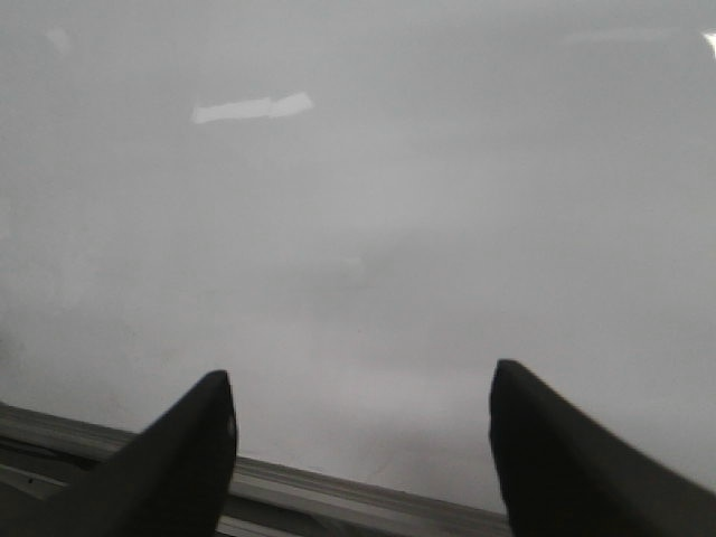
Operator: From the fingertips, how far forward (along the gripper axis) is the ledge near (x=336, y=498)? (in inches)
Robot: The ledge near (x=336, y=498): 3.4 inches.
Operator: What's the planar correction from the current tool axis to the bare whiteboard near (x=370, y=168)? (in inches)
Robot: Move 0.2 inches to the right and 1.2 inches up.
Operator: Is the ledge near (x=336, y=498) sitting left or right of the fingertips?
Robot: Easy: left.
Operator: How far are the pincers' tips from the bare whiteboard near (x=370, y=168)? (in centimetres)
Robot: My estimate: 10.4 centimetres.
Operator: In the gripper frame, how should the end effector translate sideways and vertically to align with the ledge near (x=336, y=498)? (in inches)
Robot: The sideways and vertical offset from the gripper's axis to the ledge near (x=336, y=498) is 0.4 inches to the left and 4.3 inches down.
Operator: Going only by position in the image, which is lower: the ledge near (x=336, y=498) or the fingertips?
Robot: The ledge near (x=336, y=498) is lower in the image.
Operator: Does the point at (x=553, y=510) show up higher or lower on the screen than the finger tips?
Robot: The point at (x=553, y=510) is lower in the picture.
